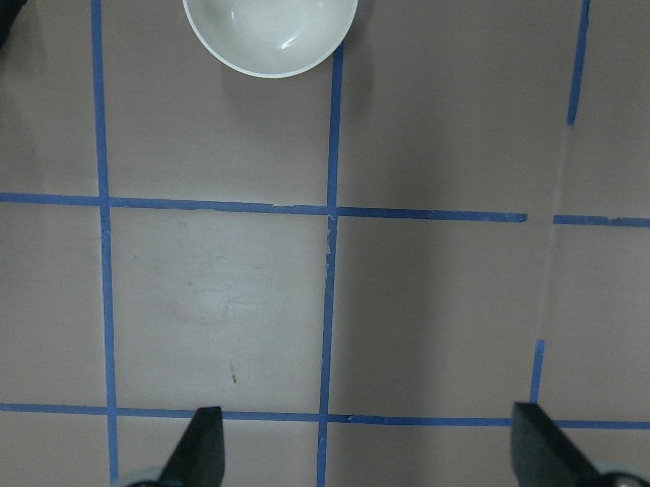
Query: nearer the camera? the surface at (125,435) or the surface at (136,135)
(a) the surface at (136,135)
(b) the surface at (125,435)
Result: a
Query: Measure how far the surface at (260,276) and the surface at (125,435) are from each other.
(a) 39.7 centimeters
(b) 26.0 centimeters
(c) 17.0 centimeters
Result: b
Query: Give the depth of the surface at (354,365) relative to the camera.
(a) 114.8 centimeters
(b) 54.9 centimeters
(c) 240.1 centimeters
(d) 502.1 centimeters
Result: b
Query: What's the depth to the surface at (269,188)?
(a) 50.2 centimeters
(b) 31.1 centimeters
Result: a
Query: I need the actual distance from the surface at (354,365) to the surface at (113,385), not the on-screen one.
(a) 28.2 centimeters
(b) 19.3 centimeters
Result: a
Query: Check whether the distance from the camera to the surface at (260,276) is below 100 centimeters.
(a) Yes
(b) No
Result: a
